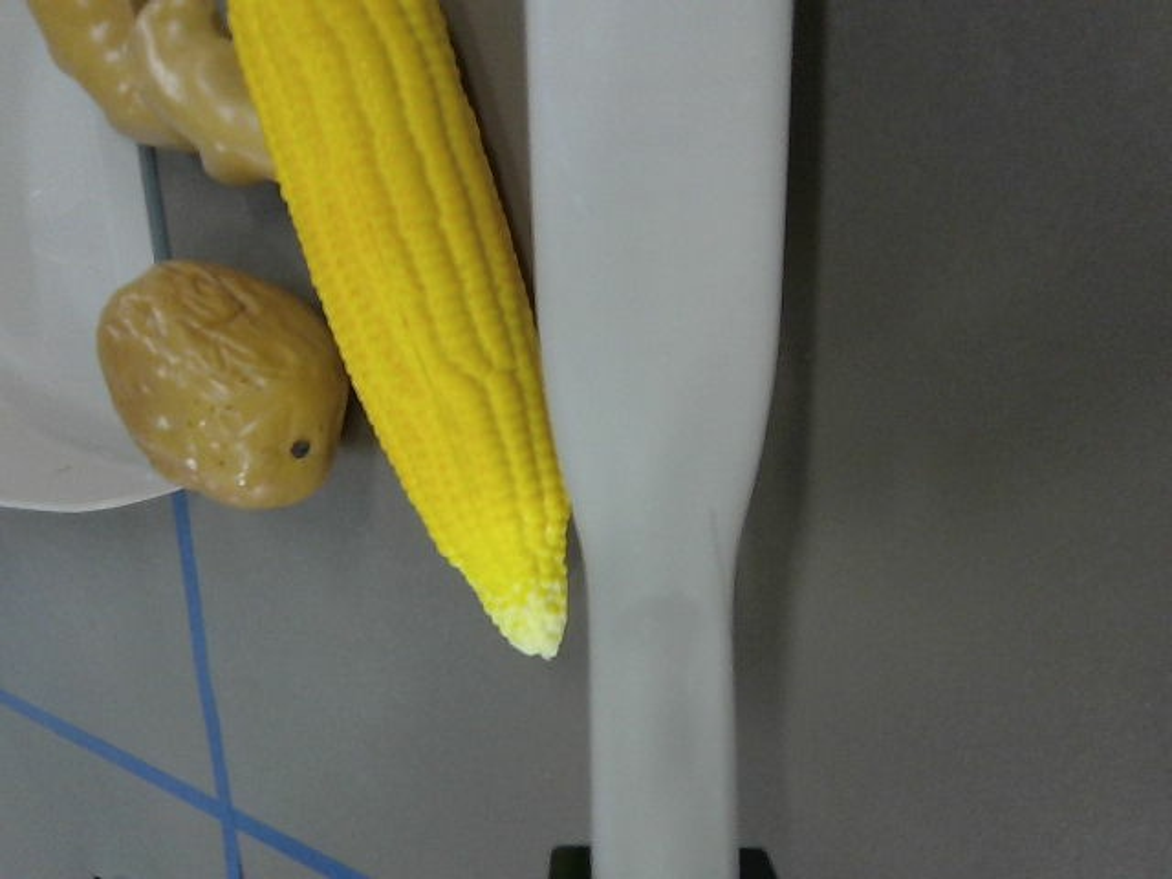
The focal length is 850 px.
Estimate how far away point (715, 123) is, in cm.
13.0
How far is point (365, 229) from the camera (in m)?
0.19
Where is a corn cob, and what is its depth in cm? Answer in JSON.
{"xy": [368, 123], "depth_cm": 19.2}
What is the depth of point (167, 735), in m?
0.39
